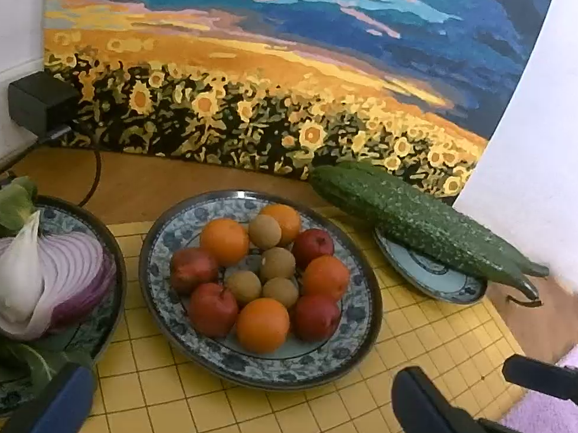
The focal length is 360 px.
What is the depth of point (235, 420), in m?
0.196
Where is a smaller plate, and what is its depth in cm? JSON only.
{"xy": [431, 277], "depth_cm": 31.7}
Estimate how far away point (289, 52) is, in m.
0.287
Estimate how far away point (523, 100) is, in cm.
29.6
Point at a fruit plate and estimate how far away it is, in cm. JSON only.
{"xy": [296, 365], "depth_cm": 22.0}
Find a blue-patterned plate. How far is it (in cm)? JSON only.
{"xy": [90, 335], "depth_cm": 19.3}
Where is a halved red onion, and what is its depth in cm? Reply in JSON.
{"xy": [77, 263], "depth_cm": 18.3}
